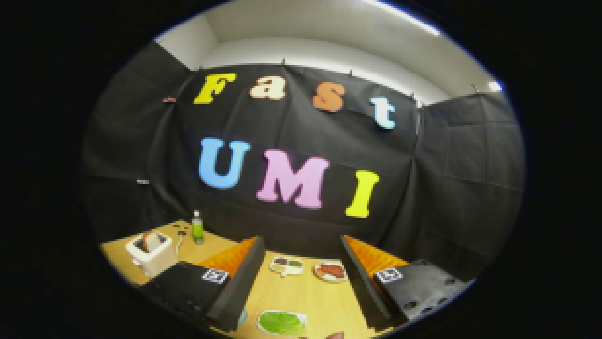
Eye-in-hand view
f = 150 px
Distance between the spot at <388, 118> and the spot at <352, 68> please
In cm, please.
~52 centimetres
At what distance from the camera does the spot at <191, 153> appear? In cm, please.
~76 centimetres
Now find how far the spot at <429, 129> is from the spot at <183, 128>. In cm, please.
~164 centimetres
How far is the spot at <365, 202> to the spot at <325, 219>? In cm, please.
~24 centimetres
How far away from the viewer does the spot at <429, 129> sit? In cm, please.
~72 centimetres
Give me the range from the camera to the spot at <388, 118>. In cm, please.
~80 centimetres
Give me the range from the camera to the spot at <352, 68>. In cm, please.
~82 centimetres
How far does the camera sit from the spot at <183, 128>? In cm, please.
~76 centimetres
